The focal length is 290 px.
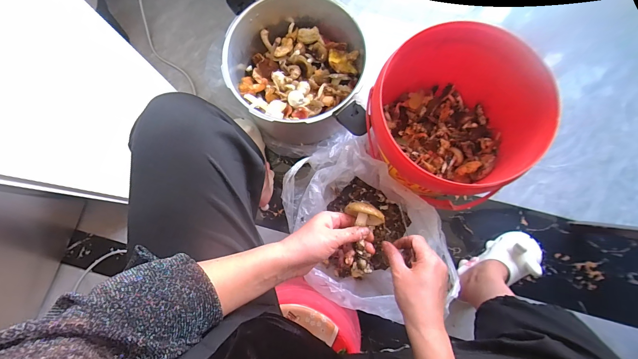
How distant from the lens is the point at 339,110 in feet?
2.109

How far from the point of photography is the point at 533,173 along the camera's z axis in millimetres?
812

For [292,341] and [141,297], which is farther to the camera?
[292,341]

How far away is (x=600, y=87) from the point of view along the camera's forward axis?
784 millimetres

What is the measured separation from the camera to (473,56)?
0.654 m

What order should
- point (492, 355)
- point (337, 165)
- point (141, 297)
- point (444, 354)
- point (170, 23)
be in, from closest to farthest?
point (141, 297) < point (444, 354) < point (492, 355) < point (337, 165) < point (170, 23)

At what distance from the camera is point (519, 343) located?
1.235ft

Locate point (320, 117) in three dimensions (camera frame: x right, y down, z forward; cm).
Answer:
(0.4, -13.5, 63.8)

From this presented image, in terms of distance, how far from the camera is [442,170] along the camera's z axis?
674 millimetres

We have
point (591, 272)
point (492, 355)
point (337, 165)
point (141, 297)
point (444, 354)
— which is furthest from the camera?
point (591, 272)

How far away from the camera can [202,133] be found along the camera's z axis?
14.45 inches

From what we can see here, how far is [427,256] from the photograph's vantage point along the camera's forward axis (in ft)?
1.259

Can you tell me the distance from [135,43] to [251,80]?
0.467 metres

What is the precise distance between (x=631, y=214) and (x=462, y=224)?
1.327 ft

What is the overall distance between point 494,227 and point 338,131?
50.4cm

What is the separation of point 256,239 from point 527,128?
559 mm

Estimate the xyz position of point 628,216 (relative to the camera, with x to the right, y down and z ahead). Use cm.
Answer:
(78.9, 9.4, 74.2)

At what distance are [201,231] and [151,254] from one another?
0.198 feet

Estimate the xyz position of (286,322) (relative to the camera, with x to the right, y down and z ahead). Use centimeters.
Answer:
(-4.2, 18.9, 38.4)

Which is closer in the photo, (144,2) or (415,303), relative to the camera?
(415,303)

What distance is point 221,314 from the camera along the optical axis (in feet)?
1.088

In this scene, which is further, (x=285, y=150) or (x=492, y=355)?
(x=285, y=150)

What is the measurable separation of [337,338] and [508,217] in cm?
58.7
